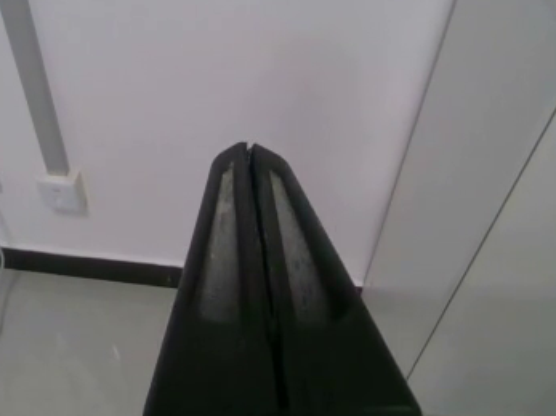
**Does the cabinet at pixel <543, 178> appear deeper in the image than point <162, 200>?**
No.

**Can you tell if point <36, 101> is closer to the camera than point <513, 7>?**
No.

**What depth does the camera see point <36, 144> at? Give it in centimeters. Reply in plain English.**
Maybe 71 cm.

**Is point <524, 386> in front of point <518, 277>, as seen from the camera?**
No.

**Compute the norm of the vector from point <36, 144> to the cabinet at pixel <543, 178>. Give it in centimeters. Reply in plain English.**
About 62 cm, straight-line.

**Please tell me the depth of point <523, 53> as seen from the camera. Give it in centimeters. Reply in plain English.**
I'd say 42 cm.

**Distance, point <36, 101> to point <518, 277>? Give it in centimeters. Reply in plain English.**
They're about 59 cm apart.

